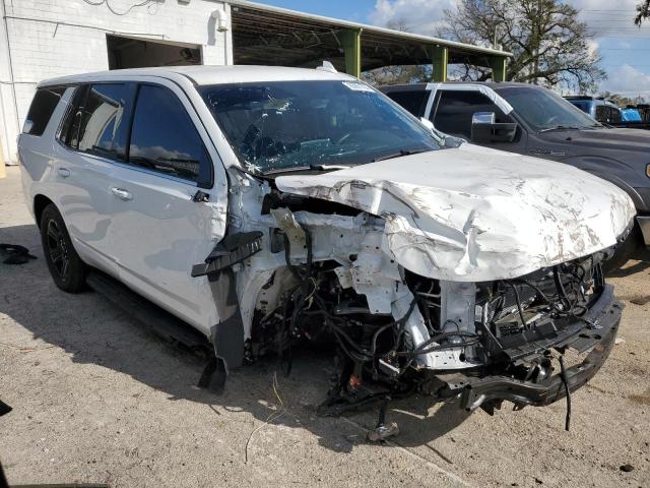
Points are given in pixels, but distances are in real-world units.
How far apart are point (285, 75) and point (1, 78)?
12958mm

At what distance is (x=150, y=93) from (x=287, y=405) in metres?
2.27

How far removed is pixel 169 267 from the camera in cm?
363

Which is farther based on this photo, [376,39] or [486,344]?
[376,39]

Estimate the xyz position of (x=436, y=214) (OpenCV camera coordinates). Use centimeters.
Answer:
(49, -13, 257)

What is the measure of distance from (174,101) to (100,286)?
198 cm

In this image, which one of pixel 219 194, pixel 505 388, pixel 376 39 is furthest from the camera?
pixel 376 39

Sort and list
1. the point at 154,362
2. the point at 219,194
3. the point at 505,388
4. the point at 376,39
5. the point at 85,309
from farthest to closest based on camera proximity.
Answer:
1. the point at 376,39
2. the point at 85,309
3. the point at 154,362
4. the point at 219,194
5. the point at 505,388

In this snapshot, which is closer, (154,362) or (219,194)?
(219,194)

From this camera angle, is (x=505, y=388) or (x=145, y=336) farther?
(x=145, y=336)

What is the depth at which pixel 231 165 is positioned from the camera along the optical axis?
3.28 meters

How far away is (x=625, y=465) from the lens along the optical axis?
111 inches

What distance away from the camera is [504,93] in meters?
6.84

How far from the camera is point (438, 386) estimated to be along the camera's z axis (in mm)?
2668

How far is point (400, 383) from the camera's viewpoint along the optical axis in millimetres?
2904

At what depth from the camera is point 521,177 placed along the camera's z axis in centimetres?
305

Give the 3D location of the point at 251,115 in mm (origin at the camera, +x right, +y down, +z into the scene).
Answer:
(-457, -798, 3639)

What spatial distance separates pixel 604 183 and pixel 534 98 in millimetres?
3905

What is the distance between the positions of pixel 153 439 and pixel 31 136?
372 centimetres

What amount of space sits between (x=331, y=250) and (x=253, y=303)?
604 mm

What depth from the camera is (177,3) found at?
54.2ft

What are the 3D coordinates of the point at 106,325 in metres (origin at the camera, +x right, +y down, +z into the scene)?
(-1.76, 0.66, 4.72)

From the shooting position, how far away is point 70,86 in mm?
5090
